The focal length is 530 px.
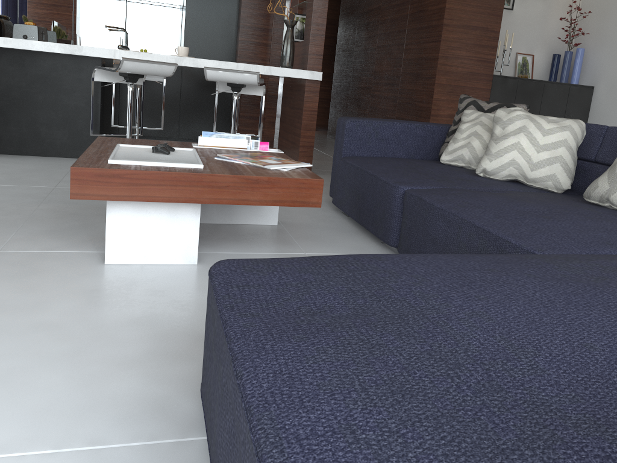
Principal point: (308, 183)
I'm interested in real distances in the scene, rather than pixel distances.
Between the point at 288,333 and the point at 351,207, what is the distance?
6.16 feet

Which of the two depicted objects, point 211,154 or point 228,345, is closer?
point 228,345

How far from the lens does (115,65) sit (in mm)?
3878

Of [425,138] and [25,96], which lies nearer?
[425,138]

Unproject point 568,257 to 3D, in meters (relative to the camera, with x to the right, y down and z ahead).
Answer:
(0.61, 0.17, 1.25)

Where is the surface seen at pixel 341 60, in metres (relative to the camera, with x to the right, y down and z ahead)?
(0.43, -1.59, 6.87)

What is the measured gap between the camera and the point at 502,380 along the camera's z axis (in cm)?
65

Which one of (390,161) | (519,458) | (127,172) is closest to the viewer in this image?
(519,458)

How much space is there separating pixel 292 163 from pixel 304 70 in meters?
1.92

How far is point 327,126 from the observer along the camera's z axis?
26.8 feet

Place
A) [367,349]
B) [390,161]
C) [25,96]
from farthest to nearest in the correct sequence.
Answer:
[25,96] → [390,161] → [367,349]

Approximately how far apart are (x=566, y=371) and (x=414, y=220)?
1327 millimetres

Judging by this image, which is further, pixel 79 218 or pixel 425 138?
pixel 425 138

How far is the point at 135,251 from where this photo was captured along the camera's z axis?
1.79 meters

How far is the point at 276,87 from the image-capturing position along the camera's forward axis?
5.19 metres

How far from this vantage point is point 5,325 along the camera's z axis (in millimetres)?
1303

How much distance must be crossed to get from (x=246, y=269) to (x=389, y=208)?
4.16 feet

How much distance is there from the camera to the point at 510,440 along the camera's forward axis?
1.78 feet

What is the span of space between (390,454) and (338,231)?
77.1 inches

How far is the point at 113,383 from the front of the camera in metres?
1.11

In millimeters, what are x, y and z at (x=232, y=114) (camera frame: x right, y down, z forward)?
(-542, -495, 3815)

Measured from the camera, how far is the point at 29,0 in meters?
5.19

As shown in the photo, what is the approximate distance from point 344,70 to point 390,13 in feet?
4.41
